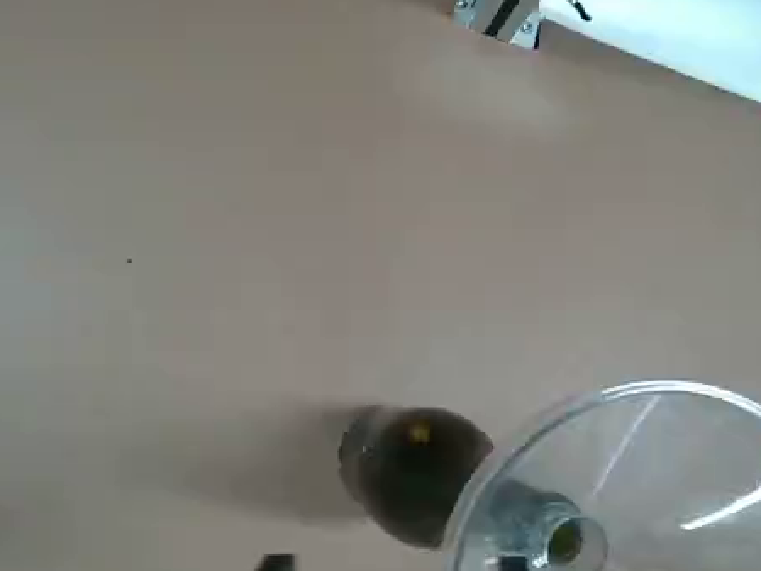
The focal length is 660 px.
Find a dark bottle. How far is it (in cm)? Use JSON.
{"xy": [417, 470], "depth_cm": 36.3}
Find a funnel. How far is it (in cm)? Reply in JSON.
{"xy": [660, 544], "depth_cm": 22.9}
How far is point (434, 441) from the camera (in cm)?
37.0
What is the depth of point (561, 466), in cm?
21.0
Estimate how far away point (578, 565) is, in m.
0.227
